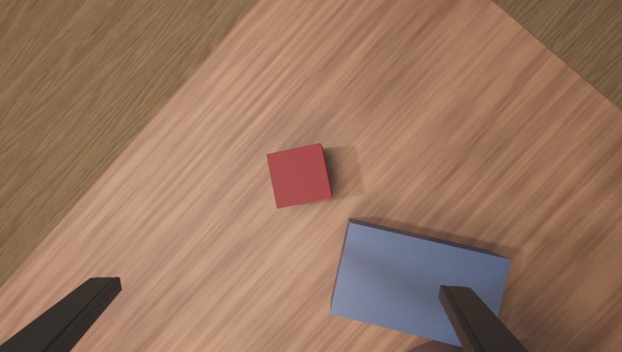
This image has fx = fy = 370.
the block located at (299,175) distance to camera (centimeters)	17.4
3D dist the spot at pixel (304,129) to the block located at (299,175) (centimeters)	3.7
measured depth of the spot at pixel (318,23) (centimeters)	20.1
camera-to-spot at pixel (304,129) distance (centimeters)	20.0
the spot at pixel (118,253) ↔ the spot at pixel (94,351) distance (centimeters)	5.7
